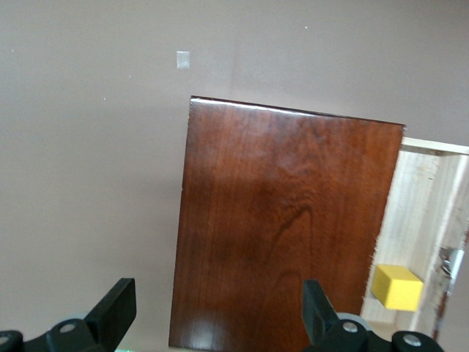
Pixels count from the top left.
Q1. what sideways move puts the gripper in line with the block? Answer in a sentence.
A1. To be in line with the block, the fingertips should slide 25.0 centimetres to the right.

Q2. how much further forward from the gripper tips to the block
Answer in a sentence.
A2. The block lies ahead of the gripper tips, along the gripper axis, by 24.6 centimetres.

